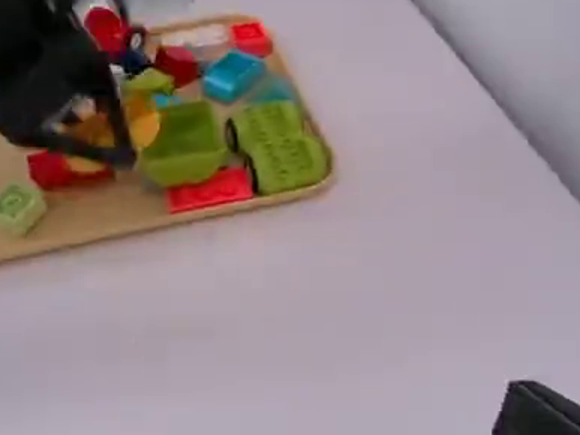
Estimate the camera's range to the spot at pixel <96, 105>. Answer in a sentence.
Measured from the camera, the spot at pixel <96, 105> is 0.313 metres away.
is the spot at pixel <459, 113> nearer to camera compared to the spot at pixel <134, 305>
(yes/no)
no
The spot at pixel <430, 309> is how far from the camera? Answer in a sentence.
The spot at pixel <430, 309> has a depth from the camera of 0.406 metres.
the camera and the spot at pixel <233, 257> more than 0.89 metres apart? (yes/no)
no
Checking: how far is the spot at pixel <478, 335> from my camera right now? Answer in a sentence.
The distance between the lens and the spot at pixel <478, 335> is 0.395 metres.
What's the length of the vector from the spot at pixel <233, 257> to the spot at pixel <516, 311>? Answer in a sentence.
The real-world distance between the spot at pixel <233, 257> and the spot at pixel <516, 311> is approximately 0.194 metres.
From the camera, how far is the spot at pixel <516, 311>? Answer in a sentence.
The distance between the lens and the spot at pixel <516, 311> is 0.409 metres.
